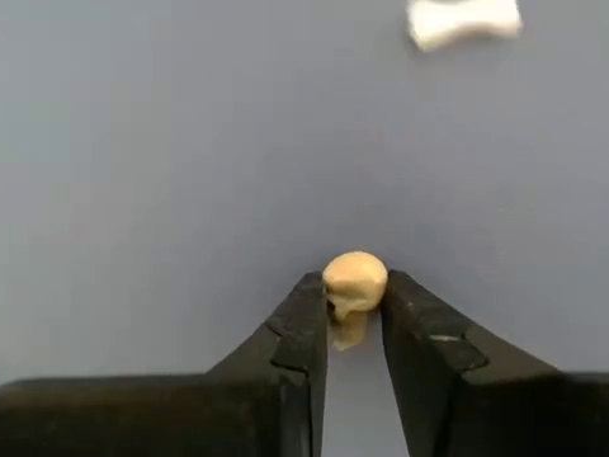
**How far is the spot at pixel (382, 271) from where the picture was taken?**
9.7 cm

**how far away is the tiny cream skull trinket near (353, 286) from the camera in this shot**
9.5 cm

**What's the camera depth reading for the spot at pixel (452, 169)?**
10.2 cm

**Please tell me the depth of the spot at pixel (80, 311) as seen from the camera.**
11.2 cm

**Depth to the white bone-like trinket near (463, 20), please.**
9.7 cm

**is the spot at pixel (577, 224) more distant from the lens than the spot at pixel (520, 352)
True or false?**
true

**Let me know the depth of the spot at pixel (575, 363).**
10.6 cm

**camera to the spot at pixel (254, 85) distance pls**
10.3 cm

